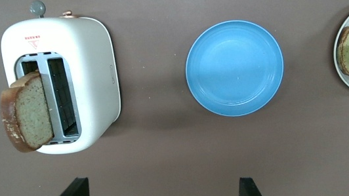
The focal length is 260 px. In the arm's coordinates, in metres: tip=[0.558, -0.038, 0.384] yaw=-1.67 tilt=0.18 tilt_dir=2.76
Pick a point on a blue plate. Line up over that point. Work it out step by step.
Blue plate: at (235, 67)
Going straight down, the gripper lands at: (184, 70)
Error right in the image ≈ 0.104 m
Error up in the image ≈ 0.000 m
Image right, in the arm's axes = (cos(yaw), sin(yaw)) = (cos(-1.67), sin(-1.67)) = (-0.099, -0.995)
Image up, in the arm's axes = (-sin(yaw), cos(yaw)) = (0.995, -0.099)
Move = error right × image right + error up × image up = 0.104 × (-0.099, -0.995) + 0.000 × (0.995, -0.099) = (-0.010, -0.103) m
Target = tip + move = (0.558, -0.038) + (-0.010, -0.103) = (0.548, -0.141) m
Length of the move = √((-0.010)² + (-0.103)²) = 0.103 m
Already lined up (within 0.02 m)? 0.103 ≥ 0.02, so no
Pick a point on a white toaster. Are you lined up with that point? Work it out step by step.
White toaster: at (93, 77)
Going straight down, the gripper lands at: (184, 70)
Error right in the image ≈ -0.145 m
Error up in the image ≈ 0.013 m, after correcting for the viewing angle (in raw pixels, the point is below the landing spot)
Image right, in the arm's axes = (cos(yaw), sin(yaw)) = (cos(-1.67), sin(-1.67)) = (-0.099, -0.995)
Image up, in the arm's axes = (-sin(yaw), cos(yaw)) = (0.995, -0.099)
Move = error right × image right + error up × image up = -0.145 × (-0.099, -0.995) + 0.013 × (0.995, -0.099) = (0.027, 0.143) m
Target = tip + move = (0.558, -0.038) + (0.027, 0.143) = (0.585, 0.105) m
Length of the move = √(0.027² + 0.143²) = 0.146 m
Lined up (within 0.02 m)? 0.146 ≥ 0.02, so no
